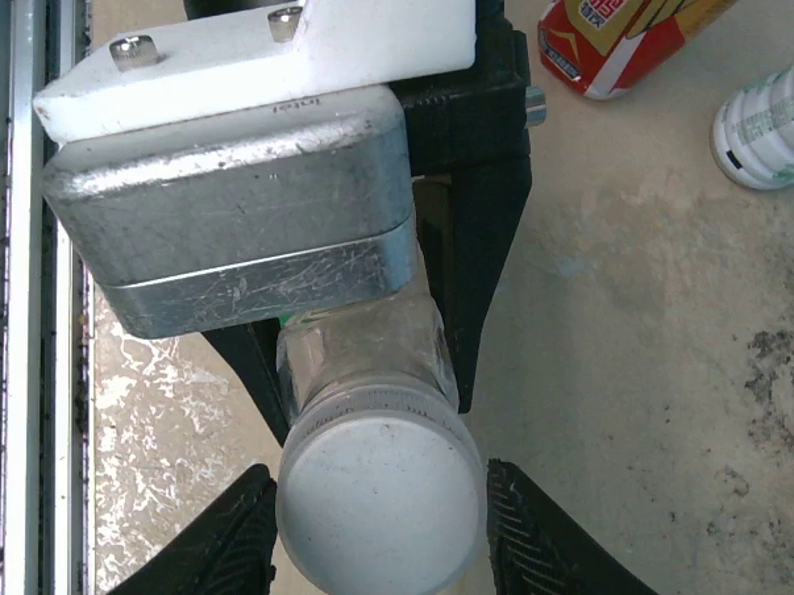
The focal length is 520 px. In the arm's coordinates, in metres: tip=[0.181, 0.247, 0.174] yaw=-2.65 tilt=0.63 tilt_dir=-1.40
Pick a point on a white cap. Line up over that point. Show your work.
White cap: at (382, 499)
Where the gripper would land: (380, 488)
Error right in the image ≈ 0.000 m
Error up in the image ≈ -0.001 m
Image right, in the arm's axes = (cos(yaw), sin(yaw)) = (cos(-2.65), sin(-2.65)) = (-0.882, -0.472)
Image up, in the arm's axes = (-sin(yaw), cos(yaw)) = (0.472, -0.882)
Move = error right × image right + error up × image up = 0.000 × (-0.882, -0.472) + (-0.001) × (0.472, -0.882) = (0.000, 0.001) m
Target = tip + move = (0.181, 0.247) + (0.000, 0.001) = (0.181, 0.248) m
Length of the move = √(0.000² + 0.001²) = 0.001 m
Lined up to begin with (within 0.02 m)? 0.001 < 0.02, so yes
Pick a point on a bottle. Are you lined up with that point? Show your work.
Bottle: at (751, 134)
Where the gripper would land: (380, 488)
Error right in the image ≈ 0.252 m
Error up in the image ≈ 0.154 m
Image right, in the arm's axes = (cos(yaw), sin(yaw)) = (cos(-2.65), sin(-2.65)) = (-0.882, -0.472)
Image up, in the arm's axes = (-sin(yaw), cos(yaw)) = (0.472, -0.882)
Move = error right × image right + error up × image up = 0.252 × (-0.882, -0.472) + 0.154 × (0.472, -0.882) = (-0.150, -0.255) m
Target = tip + move = (0.181, 0.247) + (-0.150, -0.255) = (0.031, -0.008) m
Length of the move = √((-0.150)² + (-0.255)²) = 0.296 m
Lined up (within 0.02 m)? 0.296 ≥ 0.02, so no
